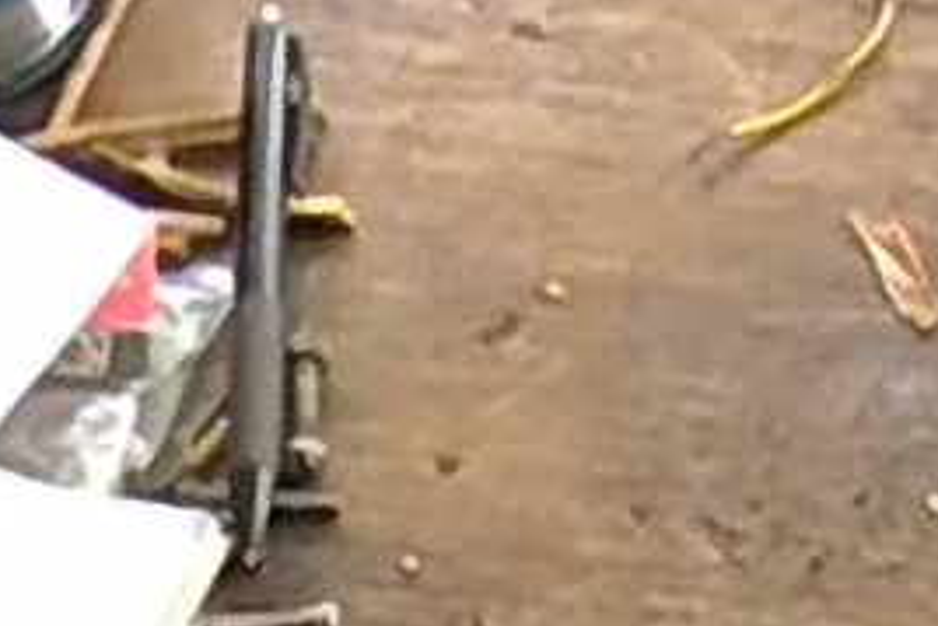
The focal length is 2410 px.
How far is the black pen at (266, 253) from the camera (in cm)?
49.1
